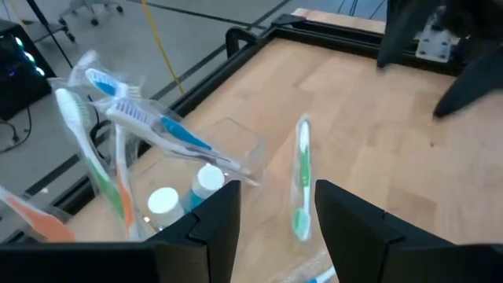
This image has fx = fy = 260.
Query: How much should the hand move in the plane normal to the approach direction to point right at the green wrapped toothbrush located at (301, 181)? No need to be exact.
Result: The in-plane displacement from the gripper axis to the green wrapped toothbrush located at (301, 181) amounts to 2 inches right and 4 inches down.
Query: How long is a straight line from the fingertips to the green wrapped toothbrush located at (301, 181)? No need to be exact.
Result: From the end effector fingertips to the green wrapped toothbrush located at (301, 181) it is 8 inches.
